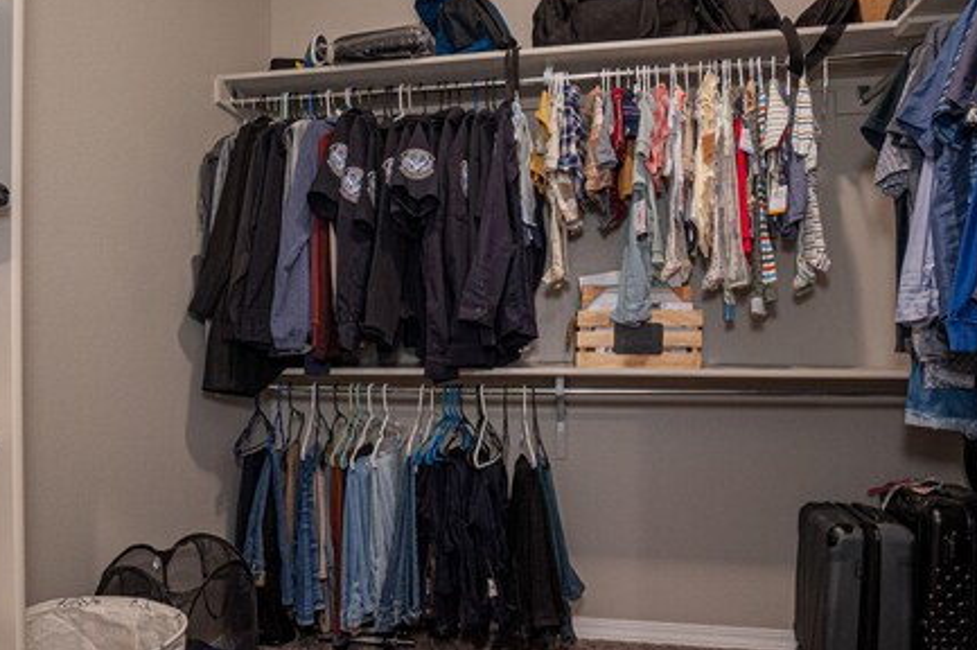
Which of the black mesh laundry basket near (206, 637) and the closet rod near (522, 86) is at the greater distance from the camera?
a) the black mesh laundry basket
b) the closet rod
b)
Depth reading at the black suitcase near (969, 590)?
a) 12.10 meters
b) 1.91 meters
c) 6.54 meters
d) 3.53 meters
b)
